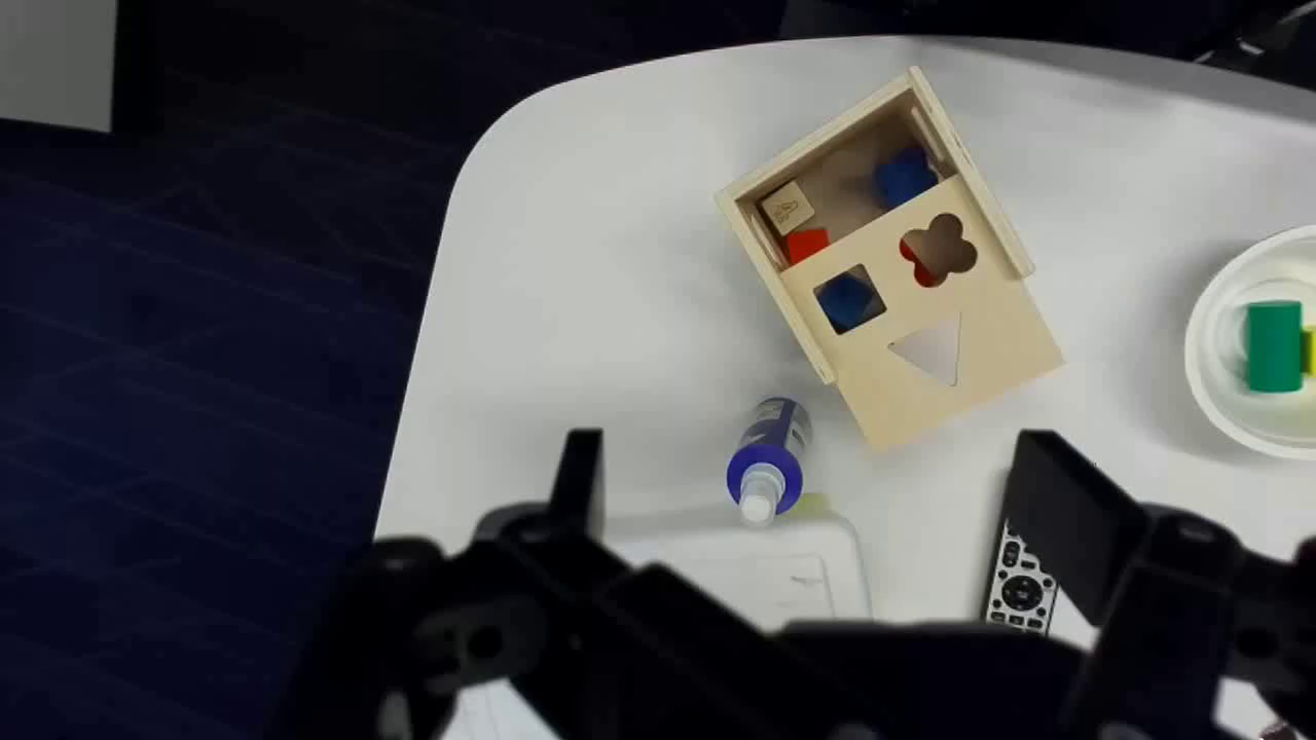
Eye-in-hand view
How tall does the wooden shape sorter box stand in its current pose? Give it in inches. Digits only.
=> 5.3
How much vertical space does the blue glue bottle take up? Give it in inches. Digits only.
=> 6.9
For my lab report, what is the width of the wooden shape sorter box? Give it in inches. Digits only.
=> 5.5
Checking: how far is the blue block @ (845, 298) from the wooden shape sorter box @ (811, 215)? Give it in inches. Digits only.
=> 3.6
